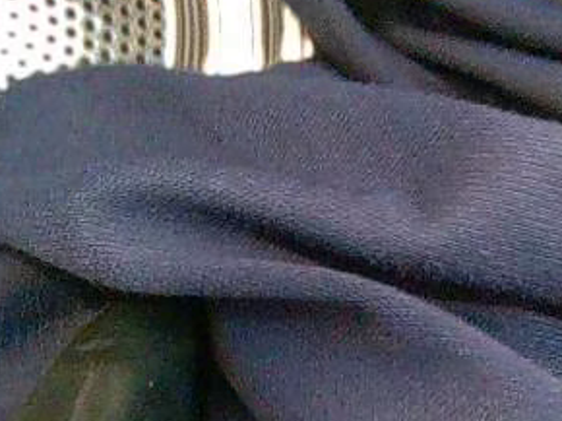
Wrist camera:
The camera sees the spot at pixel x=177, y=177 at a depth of 8.8 centimeters.
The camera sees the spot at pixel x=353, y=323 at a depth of 8.2 centimeters.
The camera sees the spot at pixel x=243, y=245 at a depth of 8.9 centimeters.
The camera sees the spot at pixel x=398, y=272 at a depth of 8.5 centimeters.
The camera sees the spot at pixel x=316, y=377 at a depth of 8.2 centimeters.
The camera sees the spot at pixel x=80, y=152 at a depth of 10.8 centimeters.
